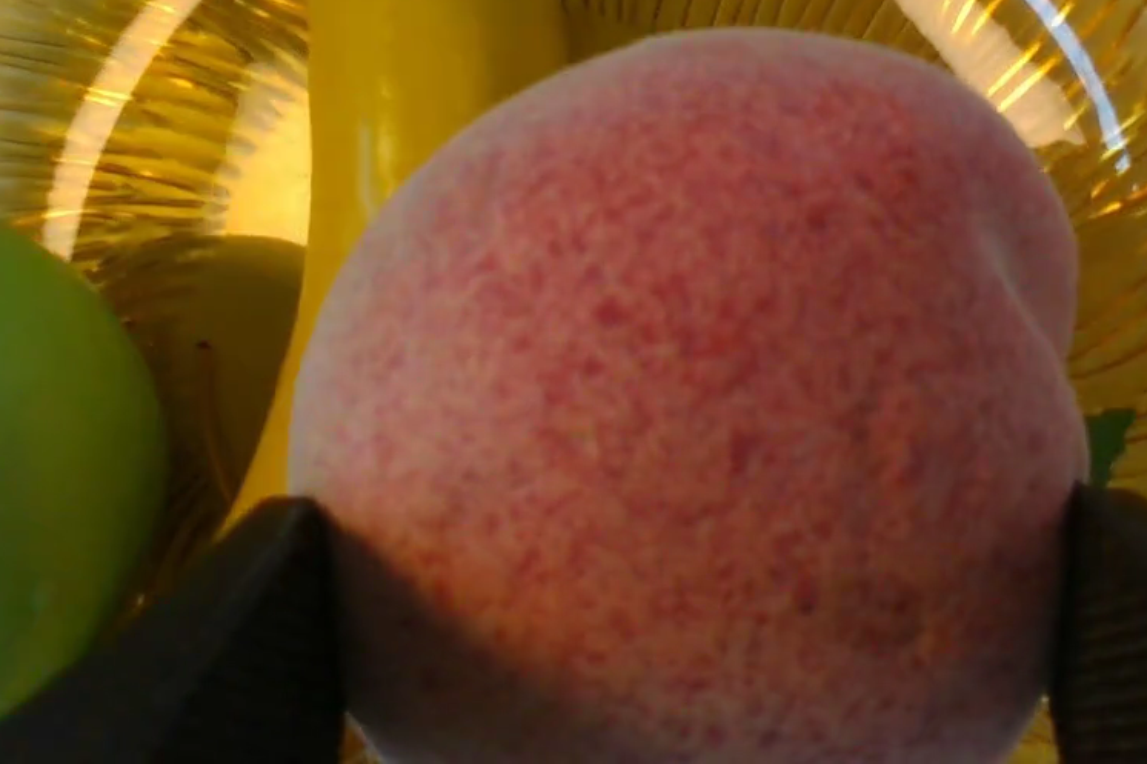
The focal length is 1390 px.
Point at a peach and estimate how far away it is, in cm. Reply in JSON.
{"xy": [697, 395], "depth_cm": 9.8}
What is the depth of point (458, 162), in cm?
11.3
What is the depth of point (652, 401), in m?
0.097
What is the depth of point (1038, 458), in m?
0.108
